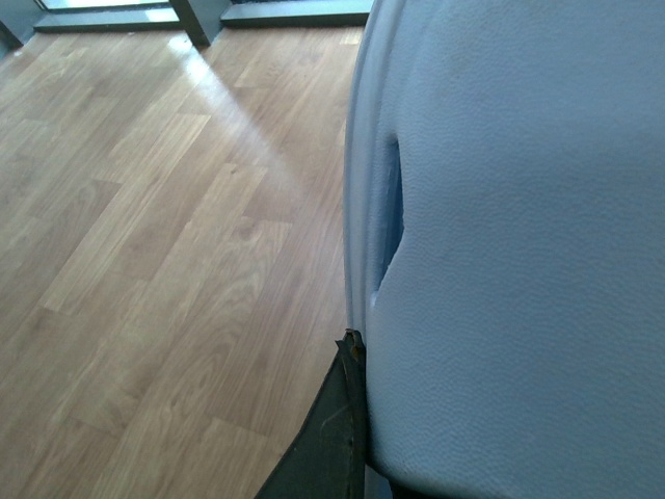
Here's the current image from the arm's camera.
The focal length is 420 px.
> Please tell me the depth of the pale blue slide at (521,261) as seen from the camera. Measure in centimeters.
6.1 centimeters
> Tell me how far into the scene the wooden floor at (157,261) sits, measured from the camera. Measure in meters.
0.772 meters
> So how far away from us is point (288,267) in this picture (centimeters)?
68.1 centimeters
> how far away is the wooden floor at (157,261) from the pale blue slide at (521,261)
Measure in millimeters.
793 millimeters
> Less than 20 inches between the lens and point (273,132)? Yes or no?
No
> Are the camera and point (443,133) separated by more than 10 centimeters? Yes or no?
No
